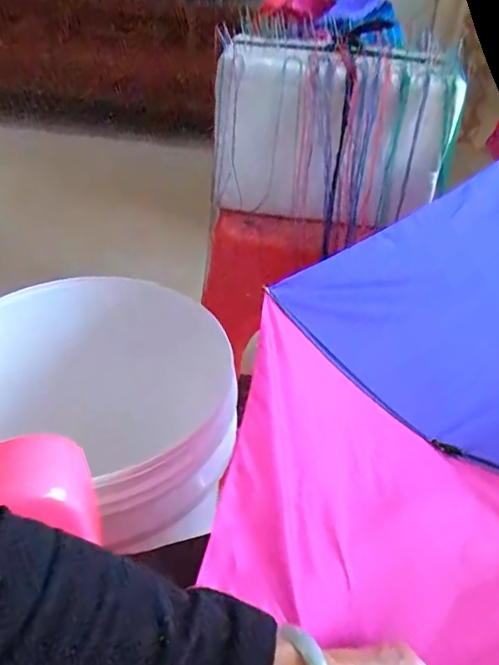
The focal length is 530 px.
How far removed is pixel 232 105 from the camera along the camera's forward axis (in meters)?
0.565

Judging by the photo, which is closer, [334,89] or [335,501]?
[335,501]

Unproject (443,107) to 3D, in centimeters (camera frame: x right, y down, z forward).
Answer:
(21.0, -24.4, 57.5)

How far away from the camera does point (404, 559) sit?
1.277 ft

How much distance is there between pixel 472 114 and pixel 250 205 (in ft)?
5.187

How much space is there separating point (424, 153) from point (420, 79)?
0.076 metres

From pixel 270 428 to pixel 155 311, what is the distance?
0.362 metres

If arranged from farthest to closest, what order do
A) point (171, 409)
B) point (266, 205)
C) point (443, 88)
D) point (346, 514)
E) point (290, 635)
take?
1. point (171, 409)
2. point (266, 205)
3. point (443, 88)
4. point (346, 514)
5. point (290, 635)

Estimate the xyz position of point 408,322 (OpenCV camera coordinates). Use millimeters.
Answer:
(145, -9, 485)

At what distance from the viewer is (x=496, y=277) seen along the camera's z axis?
513 mm

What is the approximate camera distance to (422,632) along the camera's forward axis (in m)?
0.364

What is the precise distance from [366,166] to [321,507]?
37.3 cm

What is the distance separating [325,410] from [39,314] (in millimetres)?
383

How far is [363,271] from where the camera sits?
47.5 cm

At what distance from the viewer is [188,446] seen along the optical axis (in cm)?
47.5

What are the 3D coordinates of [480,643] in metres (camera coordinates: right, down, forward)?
(0.159, 0.214, 0.366)

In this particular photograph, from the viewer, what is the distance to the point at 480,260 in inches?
20.14

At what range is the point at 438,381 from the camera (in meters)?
0.486

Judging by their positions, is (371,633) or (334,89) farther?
(334,89)

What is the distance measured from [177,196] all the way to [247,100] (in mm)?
854

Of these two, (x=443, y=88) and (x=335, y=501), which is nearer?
(x=335, y=501)

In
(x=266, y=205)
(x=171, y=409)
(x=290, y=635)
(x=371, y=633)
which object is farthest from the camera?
(x=171, y=409)

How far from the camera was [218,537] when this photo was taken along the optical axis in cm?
35.2
